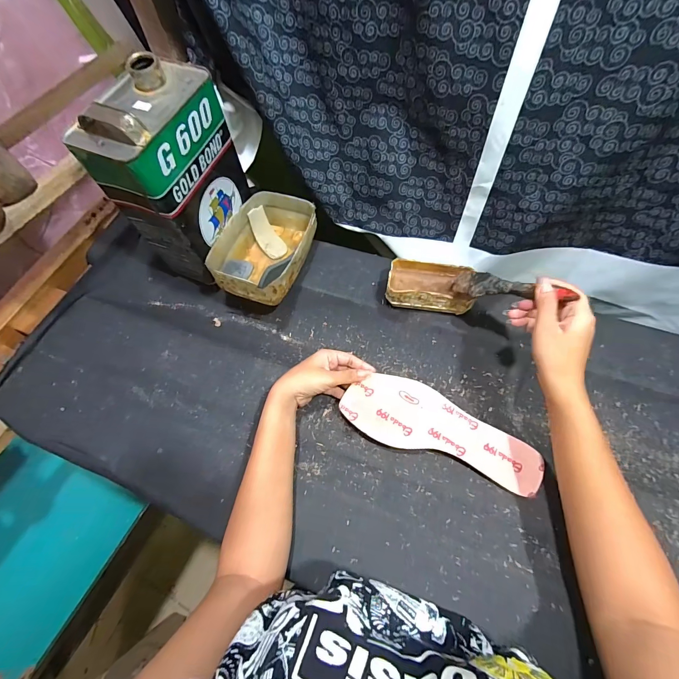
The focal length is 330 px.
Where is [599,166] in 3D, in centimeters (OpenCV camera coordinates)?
(35.3, -23.6, 46.4)

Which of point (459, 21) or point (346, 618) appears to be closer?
point (346, 618)

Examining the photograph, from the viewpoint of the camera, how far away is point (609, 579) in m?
0.286

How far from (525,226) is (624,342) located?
22.4 cm

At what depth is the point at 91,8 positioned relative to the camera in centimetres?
60.1

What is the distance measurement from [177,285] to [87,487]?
0.444 meters

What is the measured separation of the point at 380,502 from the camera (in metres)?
0.395

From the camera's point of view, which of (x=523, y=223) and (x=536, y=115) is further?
(x=523, y=223)

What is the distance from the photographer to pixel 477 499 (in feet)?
1.293

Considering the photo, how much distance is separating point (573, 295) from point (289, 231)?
432 millimetres

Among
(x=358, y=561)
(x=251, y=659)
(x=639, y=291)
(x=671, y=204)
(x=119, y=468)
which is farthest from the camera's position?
(x=639, y=291)

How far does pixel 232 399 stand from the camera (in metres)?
0.458

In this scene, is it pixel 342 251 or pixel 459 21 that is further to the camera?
pixel 342 251

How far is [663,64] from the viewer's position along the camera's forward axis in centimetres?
37.3

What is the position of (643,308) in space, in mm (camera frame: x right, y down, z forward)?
(612, -63, 691)

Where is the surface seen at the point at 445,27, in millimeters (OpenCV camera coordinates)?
(125, -371, 399)

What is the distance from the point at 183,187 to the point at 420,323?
37.2 centimetres

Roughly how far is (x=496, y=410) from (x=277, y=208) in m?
0.467

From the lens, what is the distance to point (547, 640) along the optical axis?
0.330 metres

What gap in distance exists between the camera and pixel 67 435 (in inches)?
17.76

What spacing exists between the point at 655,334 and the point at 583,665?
0.414 metres

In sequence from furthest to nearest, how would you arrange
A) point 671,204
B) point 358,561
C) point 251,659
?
point 671,204
point 358,561
point 251,659

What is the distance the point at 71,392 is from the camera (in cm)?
47.0
